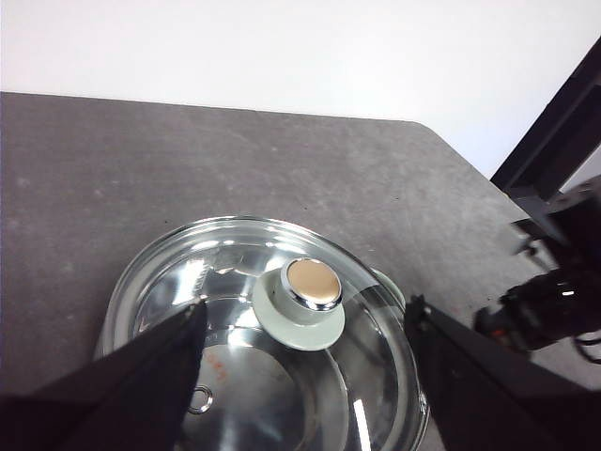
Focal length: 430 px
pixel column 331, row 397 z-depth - 15.7in
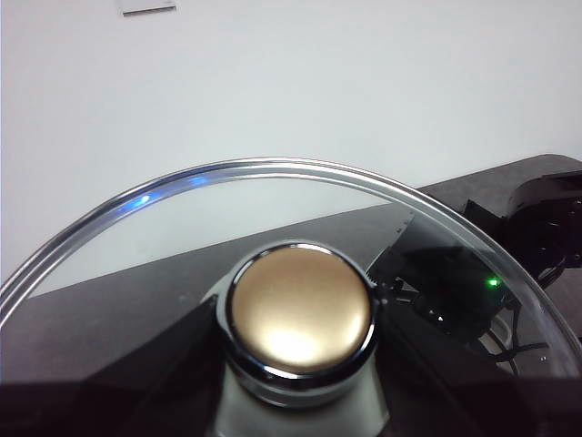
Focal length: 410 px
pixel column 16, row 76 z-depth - 25.8in
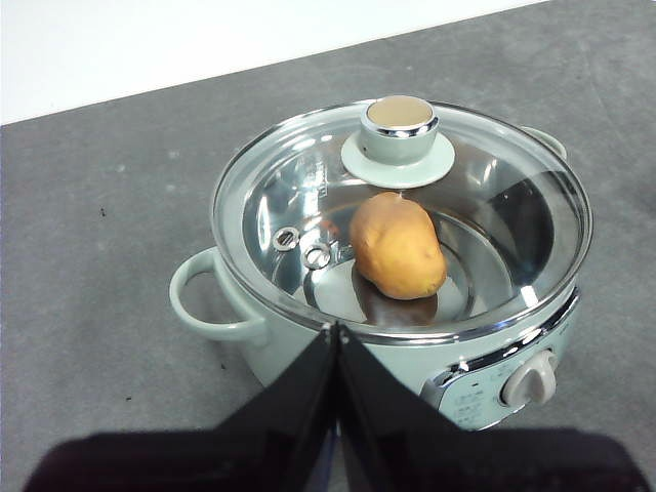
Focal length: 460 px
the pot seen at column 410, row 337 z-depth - 8.9in
